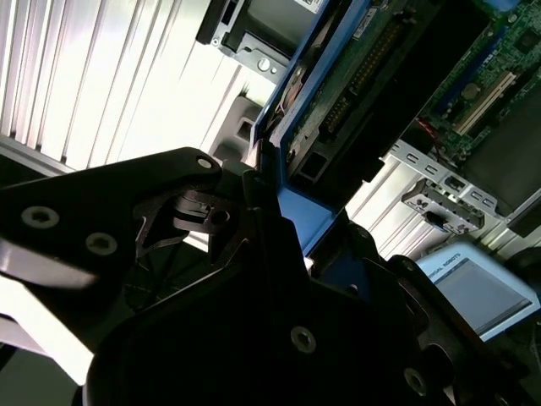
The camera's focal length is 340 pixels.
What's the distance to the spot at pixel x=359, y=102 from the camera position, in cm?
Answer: It's 11.8 cm away.
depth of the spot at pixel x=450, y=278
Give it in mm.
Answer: Maybe 540 mm.
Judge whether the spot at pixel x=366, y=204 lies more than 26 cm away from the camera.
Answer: Yes.
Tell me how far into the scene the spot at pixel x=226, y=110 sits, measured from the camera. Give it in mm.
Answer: 459 mm.
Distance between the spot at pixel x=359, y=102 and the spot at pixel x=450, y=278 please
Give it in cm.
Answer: ~52.3 cm
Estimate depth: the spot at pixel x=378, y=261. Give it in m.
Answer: 0.113 m.
